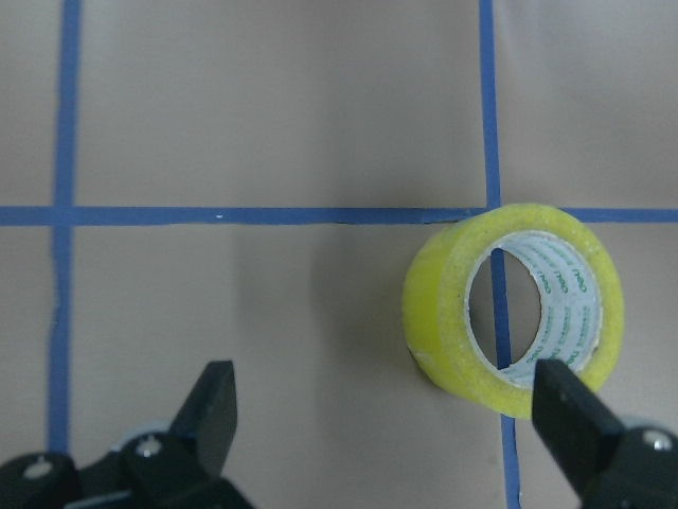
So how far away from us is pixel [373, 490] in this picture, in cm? 27.4 centimeters, roughly.
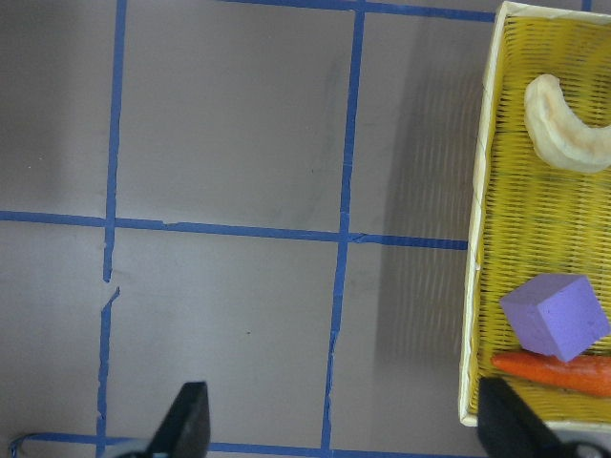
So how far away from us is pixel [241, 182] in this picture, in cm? 46.0 centimeters, roughly.
